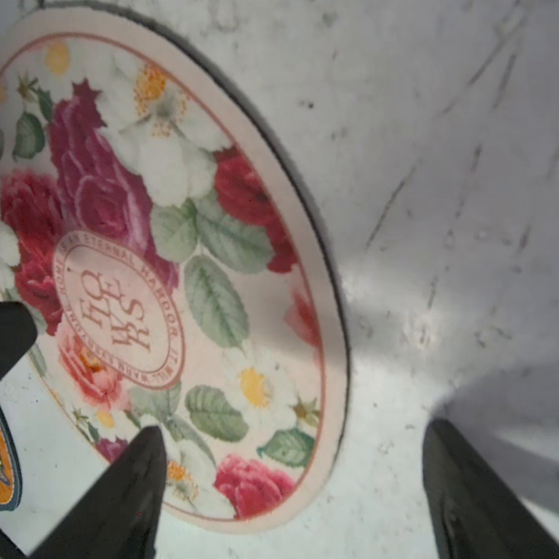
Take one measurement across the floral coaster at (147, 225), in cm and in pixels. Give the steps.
True span ≈ 17.3 cm
Edges: (43, 10), (278, 524)
Span in the image = √((278 − 43)² + (524 − 10)²) = 565 px
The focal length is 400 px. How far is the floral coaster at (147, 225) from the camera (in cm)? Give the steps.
Distance from the camera = focal length × true span / span in the image = 400 × 17.3 / 565 = 12.2 cm
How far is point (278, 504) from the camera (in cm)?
13.3
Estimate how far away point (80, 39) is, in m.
0.12
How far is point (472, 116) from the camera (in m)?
0.07
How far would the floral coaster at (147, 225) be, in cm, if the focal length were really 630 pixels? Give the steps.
Distance from the camera = focal length × true span / span in the image = 630 × 17.3 / 565 = 19.3 cm
